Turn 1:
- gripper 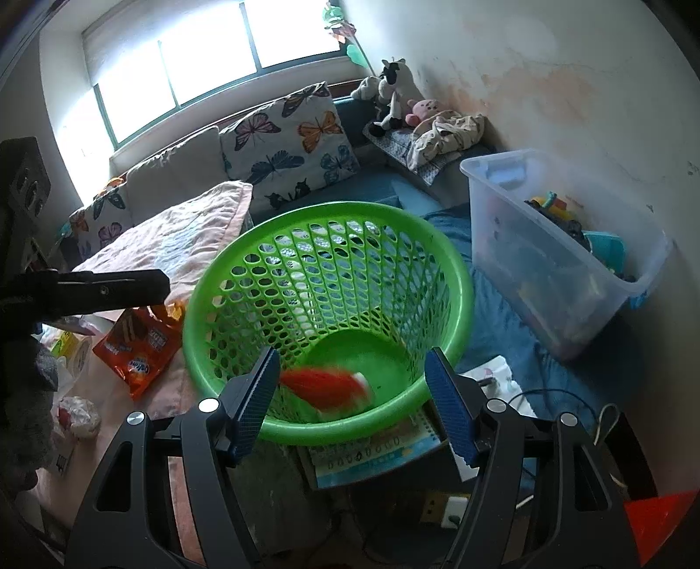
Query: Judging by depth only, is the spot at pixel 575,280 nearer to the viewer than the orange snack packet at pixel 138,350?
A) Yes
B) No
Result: B)
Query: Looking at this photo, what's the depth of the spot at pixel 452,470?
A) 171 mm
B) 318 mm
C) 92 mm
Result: B)
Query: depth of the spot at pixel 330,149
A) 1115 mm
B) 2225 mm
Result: A)
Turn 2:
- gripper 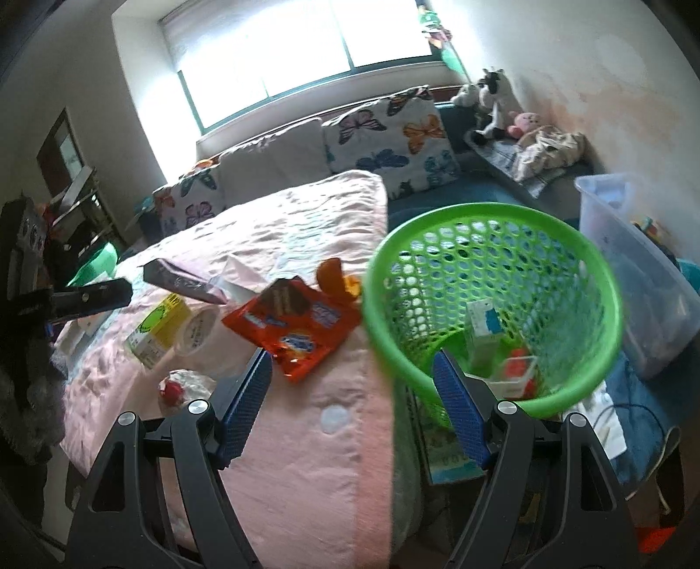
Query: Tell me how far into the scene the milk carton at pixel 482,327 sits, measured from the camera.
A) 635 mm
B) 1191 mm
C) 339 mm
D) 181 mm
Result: C)
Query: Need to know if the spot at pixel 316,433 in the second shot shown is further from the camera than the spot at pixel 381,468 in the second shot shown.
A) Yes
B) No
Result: A)
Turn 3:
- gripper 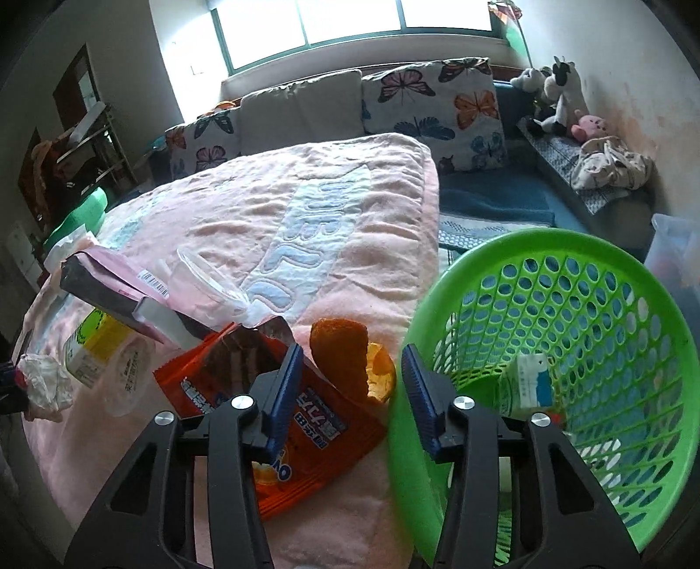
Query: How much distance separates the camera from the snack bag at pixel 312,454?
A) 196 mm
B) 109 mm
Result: B)
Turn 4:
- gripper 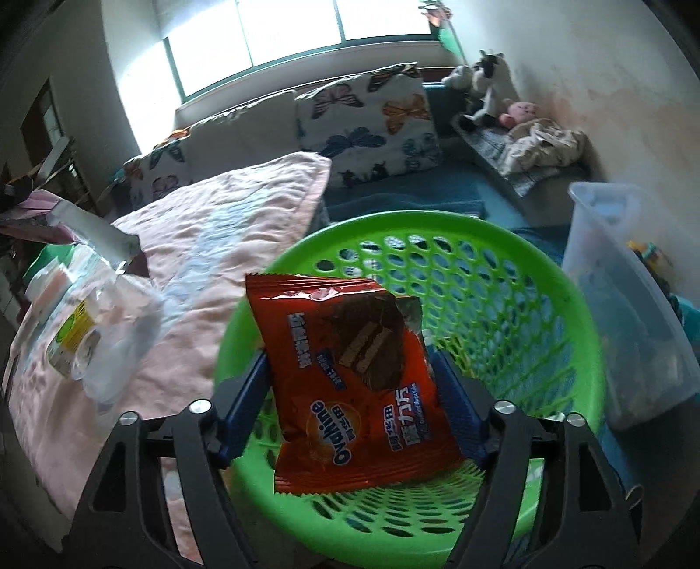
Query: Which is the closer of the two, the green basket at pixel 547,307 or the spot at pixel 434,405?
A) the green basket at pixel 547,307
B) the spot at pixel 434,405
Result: B)
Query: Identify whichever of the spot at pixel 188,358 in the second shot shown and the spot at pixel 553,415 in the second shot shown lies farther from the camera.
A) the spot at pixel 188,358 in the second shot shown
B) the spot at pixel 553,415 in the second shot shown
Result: A)
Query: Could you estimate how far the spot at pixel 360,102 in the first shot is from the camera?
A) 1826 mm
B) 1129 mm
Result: B)
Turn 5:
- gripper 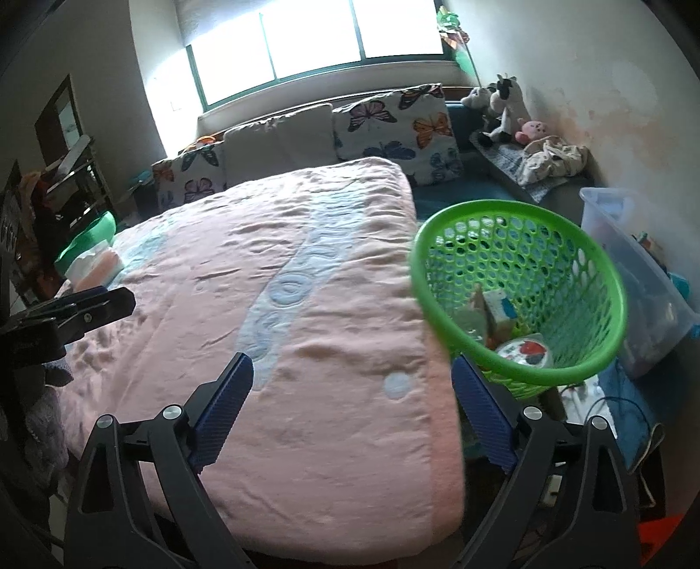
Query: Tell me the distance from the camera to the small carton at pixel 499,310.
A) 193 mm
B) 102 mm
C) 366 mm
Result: C)
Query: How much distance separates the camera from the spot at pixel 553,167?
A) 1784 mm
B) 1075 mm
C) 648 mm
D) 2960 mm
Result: C)
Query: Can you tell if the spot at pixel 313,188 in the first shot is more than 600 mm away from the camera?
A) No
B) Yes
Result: B)
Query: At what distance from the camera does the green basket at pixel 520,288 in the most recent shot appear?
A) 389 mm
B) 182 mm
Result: A)
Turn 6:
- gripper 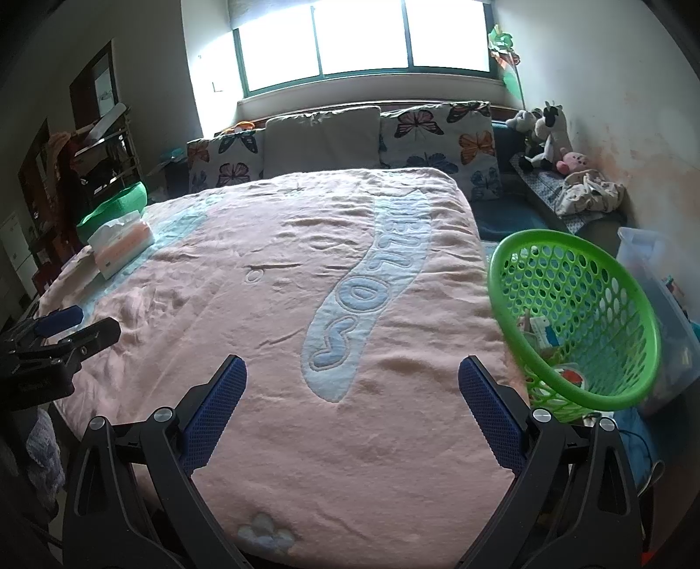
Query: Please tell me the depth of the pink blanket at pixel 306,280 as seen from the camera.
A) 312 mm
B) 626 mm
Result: A)
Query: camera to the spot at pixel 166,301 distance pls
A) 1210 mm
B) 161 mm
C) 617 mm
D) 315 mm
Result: D)
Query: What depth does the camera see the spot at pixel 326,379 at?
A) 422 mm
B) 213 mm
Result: B)
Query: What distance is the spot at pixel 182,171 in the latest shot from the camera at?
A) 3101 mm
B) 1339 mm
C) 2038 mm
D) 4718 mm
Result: B)
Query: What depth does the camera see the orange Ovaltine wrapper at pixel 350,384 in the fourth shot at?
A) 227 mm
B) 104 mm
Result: B)
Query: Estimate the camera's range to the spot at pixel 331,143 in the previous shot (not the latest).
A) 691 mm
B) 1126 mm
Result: B)
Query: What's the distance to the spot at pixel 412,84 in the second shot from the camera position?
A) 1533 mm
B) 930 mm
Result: A)
